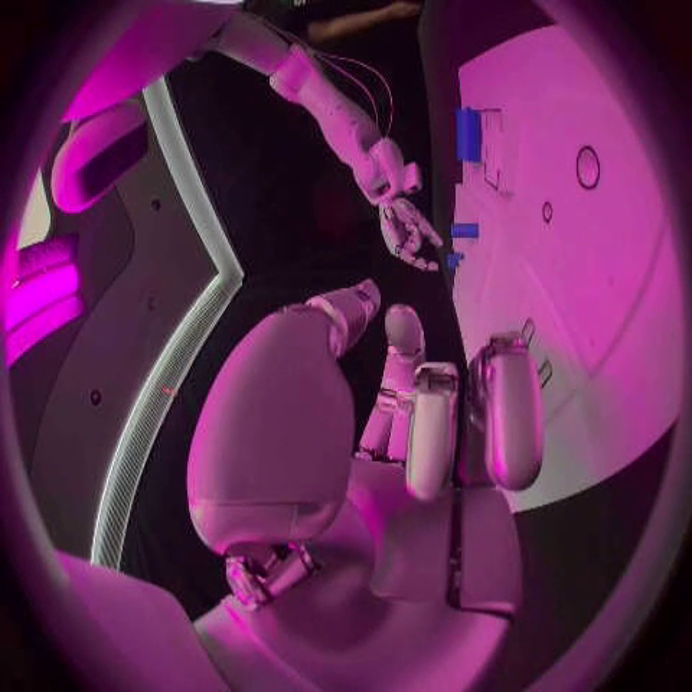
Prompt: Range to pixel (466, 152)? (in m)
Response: ~0.188 meters

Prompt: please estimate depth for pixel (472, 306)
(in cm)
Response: ~28.1 centimeters

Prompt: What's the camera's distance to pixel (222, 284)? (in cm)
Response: ~151.7 centimeters

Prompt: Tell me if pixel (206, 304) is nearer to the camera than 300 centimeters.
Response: yes

